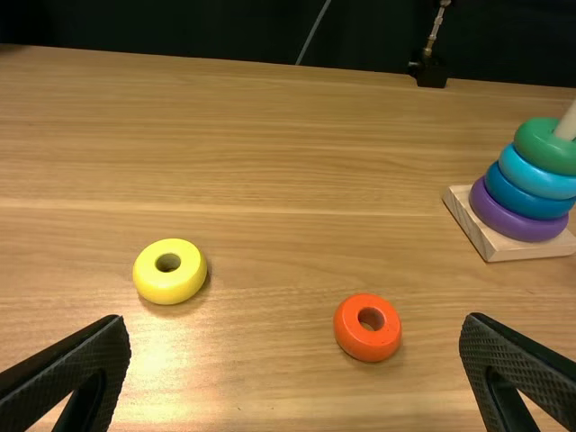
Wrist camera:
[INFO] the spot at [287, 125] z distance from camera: 42.6 cm.
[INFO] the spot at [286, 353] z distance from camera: 21.8 cm.
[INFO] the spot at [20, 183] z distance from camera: 30.6 cm.
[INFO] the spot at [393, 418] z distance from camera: 19.6 cm.
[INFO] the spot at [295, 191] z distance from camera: 33.5 cm.
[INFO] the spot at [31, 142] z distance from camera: 35.1 cm.
